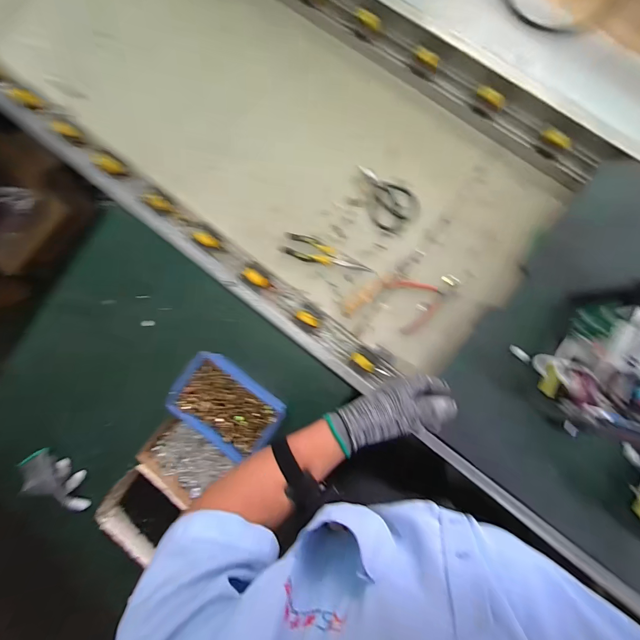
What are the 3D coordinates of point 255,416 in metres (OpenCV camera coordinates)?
(-0.125, 0.187, 0.630)

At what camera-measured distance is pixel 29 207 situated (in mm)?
1225

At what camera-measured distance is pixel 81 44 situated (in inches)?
28.05

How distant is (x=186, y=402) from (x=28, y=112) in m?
0.734

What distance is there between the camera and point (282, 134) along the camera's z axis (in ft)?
2.475

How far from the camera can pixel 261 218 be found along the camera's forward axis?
79.0 centimetres

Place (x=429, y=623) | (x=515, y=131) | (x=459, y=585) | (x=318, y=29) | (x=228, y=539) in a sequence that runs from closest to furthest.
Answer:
(x=429, y=623)
(x=459, y=585)
(x=228, y=539)
(x=515, y=131)
(x=318, y=29)

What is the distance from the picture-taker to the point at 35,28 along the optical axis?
814 millimetres

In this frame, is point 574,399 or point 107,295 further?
point 107,295

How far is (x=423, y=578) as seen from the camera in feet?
0.904

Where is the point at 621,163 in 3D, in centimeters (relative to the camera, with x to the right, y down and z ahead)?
(53.3, -27.7, 57.8)

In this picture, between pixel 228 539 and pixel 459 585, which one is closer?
pixel 459 585

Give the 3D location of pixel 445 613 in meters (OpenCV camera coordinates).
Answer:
(0.093, 0.217, 0.242)

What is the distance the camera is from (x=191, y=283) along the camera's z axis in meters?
0.686

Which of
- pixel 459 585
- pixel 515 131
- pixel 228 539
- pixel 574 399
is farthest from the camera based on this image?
pixel 515 131

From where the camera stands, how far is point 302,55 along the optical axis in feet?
2.308

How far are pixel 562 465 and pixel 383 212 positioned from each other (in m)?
0.606

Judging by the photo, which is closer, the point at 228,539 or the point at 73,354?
the point at 228,539

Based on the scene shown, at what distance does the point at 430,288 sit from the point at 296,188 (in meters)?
0.403

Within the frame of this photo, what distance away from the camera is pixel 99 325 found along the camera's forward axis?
2.531 ft

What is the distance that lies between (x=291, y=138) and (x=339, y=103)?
131 mm

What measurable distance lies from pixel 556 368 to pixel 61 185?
5.578 feet

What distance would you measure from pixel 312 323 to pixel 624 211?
2.005 ft
